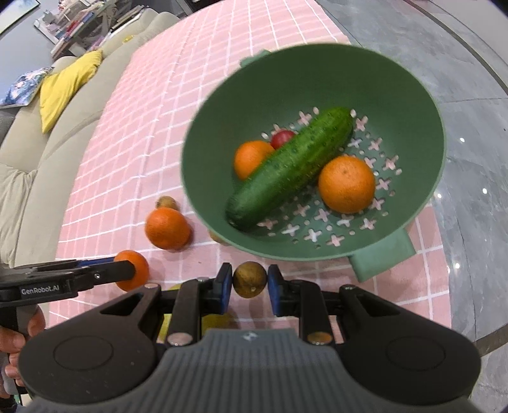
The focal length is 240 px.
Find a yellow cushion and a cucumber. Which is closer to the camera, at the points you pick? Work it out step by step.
Yellow cushion: at (67, 85), depth: about 80.8 cm
Cucumber: at (290, 167), depth: about 17.6 cm
Comparison: 17.6 < 80.8
Answer: cucumber
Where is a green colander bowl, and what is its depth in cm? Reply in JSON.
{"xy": [419, 104], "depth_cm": 12.8}
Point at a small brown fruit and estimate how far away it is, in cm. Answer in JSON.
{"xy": [249, 279], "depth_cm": 12.9}
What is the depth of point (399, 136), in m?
0.171
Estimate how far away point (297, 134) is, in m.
0.191
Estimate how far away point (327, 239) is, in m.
0.194
